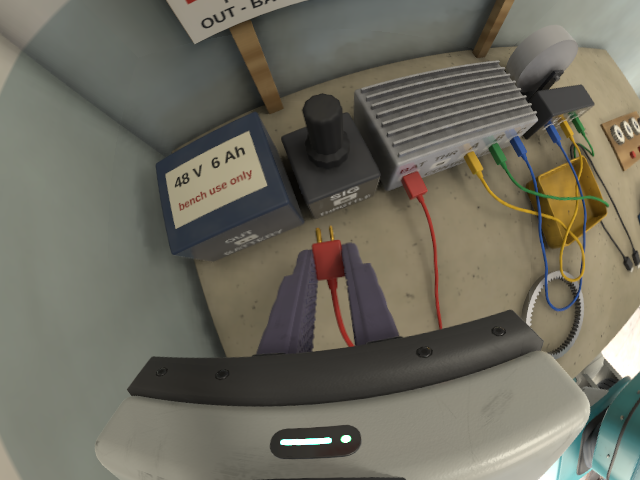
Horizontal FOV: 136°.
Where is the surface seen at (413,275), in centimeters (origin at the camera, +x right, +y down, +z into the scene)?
(11.8, 4.5, 32.5)

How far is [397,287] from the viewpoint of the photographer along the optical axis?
32.4cm

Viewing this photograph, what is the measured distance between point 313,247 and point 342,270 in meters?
0.027

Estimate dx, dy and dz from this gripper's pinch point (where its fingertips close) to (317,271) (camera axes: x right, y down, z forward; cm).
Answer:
(-0.9, 0.7, -1.2)

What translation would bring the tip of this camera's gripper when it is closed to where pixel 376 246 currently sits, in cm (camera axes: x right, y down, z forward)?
(6.4, -0.8, 12.7)

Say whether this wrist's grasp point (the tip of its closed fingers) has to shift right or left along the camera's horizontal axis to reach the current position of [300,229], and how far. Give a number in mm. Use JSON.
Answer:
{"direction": "left", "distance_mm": 32}

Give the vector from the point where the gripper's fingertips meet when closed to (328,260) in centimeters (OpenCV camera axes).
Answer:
(-0.1, -0.1, -1.1)

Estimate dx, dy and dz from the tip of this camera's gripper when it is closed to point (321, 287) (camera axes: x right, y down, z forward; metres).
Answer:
(-0.005, 0.043, 0.126)

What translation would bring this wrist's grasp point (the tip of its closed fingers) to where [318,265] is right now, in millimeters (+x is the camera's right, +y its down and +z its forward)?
(-8, 3, -11)

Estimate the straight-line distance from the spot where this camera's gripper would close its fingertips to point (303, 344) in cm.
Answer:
10.4

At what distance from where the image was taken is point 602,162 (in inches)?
12.24

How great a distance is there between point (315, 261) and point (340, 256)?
19 millimetres

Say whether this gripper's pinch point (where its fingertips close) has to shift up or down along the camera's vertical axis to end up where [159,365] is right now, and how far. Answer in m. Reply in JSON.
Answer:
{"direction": "down", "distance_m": 0.028}

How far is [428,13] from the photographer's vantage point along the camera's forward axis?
0.279 metres

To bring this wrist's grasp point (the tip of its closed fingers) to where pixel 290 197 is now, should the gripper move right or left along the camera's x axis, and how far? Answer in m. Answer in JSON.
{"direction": "left", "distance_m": 0.038}

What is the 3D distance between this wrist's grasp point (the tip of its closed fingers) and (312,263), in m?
0.025

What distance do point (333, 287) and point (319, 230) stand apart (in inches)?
1.75

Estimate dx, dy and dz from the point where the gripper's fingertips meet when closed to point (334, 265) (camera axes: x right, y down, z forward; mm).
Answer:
(3, 2, -12)

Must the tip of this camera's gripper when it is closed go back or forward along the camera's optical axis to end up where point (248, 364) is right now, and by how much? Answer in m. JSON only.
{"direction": "back", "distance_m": 0.134}

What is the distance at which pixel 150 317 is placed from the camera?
0.806ft
